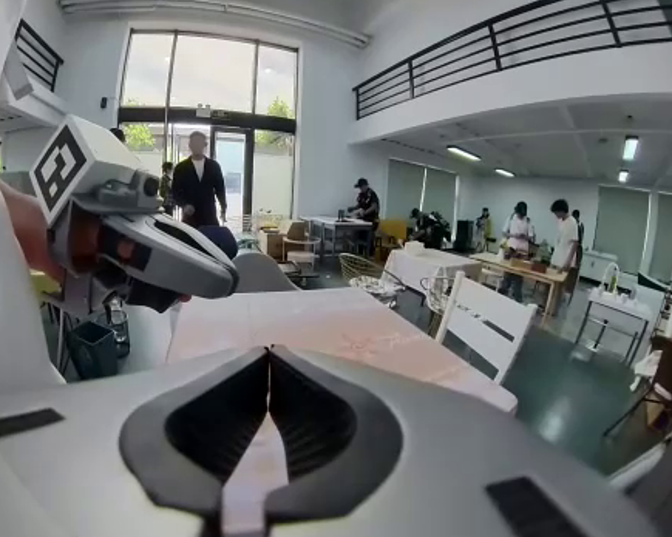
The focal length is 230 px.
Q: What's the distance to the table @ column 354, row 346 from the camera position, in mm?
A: Roughly 617 mm from the viewpoint.
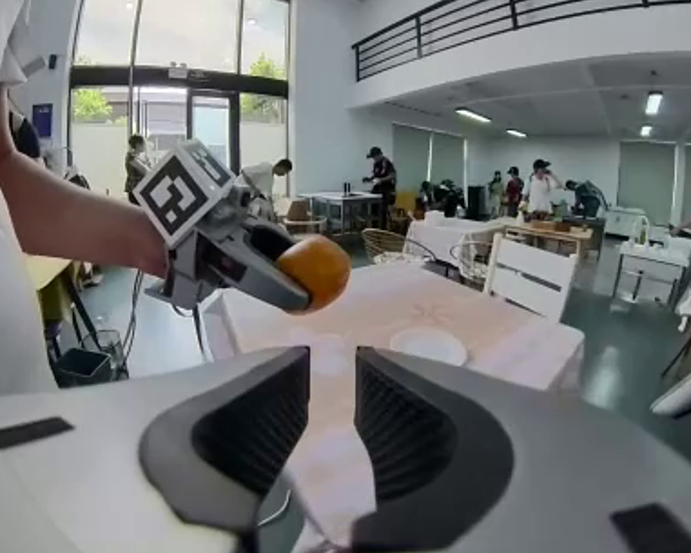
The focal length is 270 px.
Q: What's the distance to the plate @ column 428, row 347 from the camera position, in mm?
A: Roughly 576 mm from the viewpoint.
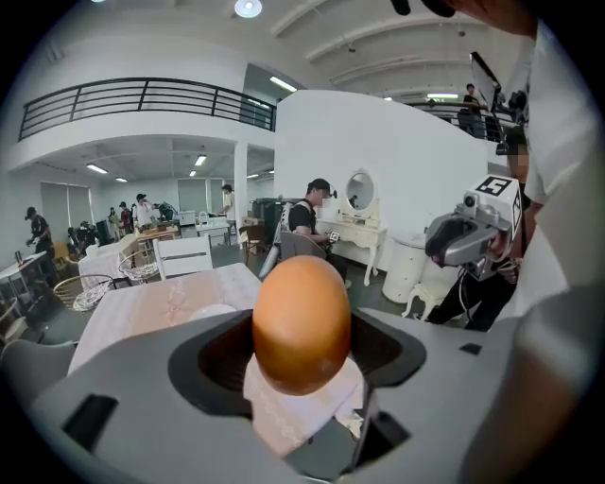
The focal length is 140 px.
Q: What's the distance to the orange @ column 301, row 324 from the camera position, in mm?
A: Roughly 75 mm from the viewpoint.
